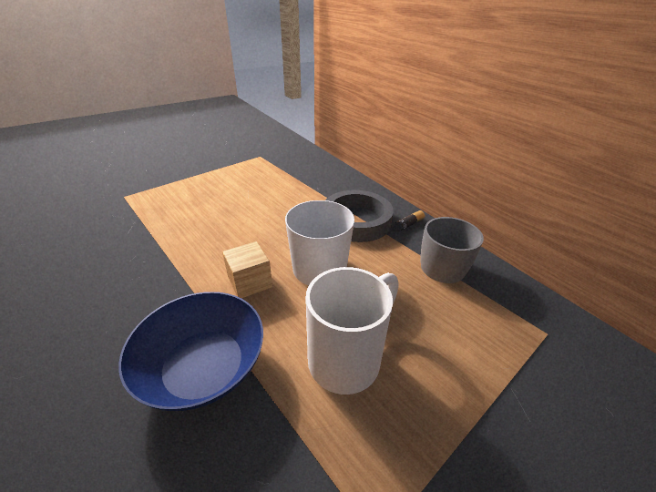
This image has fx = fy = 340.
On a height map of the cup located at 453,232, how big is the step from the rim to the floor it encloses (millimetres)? 51 millimeters
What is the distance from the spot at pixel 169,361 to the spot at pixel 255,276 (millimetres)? 114 millimeters
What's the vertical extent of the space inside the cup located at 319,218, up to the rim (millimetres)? 70 millimeters
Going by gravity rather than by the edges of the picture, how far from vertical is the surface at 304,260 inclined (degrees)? 4°
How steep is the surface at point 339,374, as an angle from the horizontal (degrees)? 90°
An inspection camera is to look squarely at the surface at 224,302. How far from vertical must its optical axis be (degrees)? 64°
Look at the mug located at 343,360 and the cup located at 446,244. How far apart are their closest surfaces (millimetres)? 80 millimeters
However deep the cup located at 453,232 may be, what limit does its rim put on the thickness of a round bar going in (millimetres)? 60 millimeters
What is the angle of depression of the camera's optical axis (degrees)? 38°
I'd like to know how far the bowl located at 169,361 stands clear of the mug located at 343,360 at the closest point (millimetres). 37 millimeters
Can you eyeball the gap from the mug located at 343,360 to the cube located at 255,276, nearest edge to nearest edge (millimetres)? 88 millimeters
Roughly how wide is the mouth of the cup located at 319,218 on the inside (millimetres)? 73 millimeters
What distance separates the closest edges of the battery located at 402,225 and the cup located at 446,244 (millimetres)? 55 millimeters
